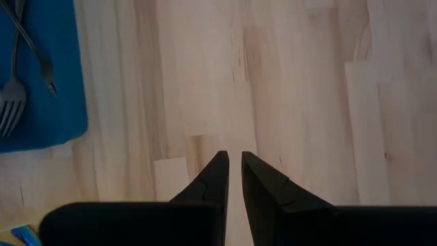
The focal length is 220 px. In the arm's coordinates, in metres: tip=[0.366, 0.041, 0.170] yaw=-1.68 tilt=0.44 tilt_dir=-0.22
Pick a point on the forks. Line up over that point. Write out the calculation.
Forks: pixel (17, 82)
Where the gripper would land: (221, 152)
Error right in the picture: about -0.245 m
Error up in the picture: about 0.085 m
Picture right, in the arm's axes = (cos(yaw), sin(yaw)) = (cos(-1.68), sin(-1.68)) = (-0.109, -0.994)
Picture up, in the arm's axes = (-sin(yaw), cos(yaw)) = (0.994, -0.109)
Move = error right * picture right + error up * picture up = -0.245 * (-0.109, -0.994) + 0.085 * (0.994, -0.109) = (0.111, 0.234) m
Goal = tip + move = (0.366, 0.041) + (0.111, 0.234) = (0.477, 0.275) m
Length of the move = sqrt(0.111^2 + 0.234^2) = 0.259 m
Already lined up (within 0.02 m)? 0.259 >= 0.02, so no
